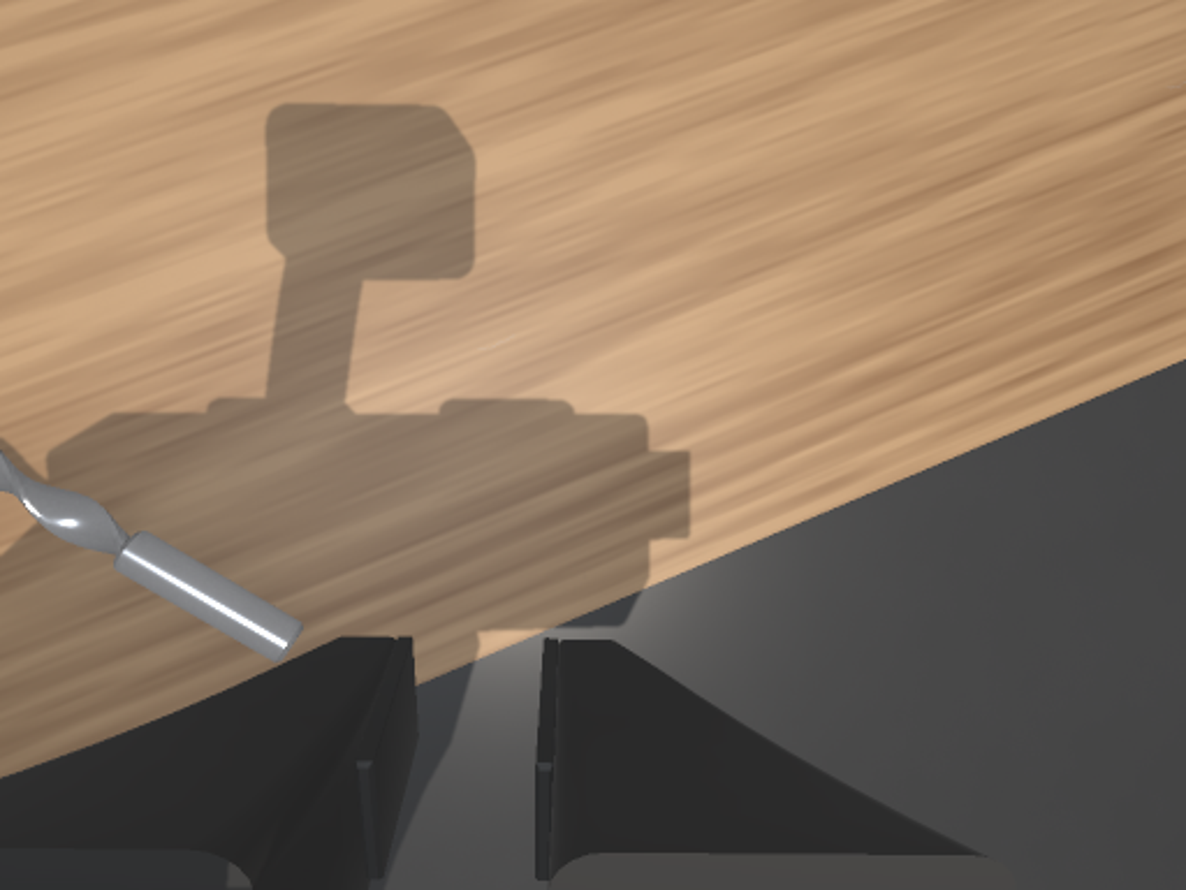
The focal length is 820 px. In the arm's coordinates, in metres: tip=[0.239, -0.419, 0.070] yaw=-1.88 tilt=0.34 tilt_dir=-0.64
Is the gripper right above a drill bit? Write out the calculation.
Drill bit: at (156, 566)
Where the gripper would land: (476, 518)
Error right in the image ~ -0.080 m
Error up in the image ~ -0.011 m
Image right, in the arm's axes = (cos(yaw), sin(yaw)) = (cos(-1.88), sin(-1.88)) = (-0.304, -0.953)
Image up, in the arm's axes = (-sin(yaw), cos(yaw)) = (0.953, -0.304)
Move = error right * image right + error up * image up = -0.080 * (-0.304, -0.953) + (-0.011) * (0.953, -0.304) = (0.014, 0.080) m
Target = tip + move = (0.239, -0.419) + (0.014, 0.080) = (0.253, -0.339) m
Distance to move = sqrt(0.014**2 + 0.080**2) = 0.081 m
Lined up (within 0.02 m)? 0.081 >= 0.02, so no
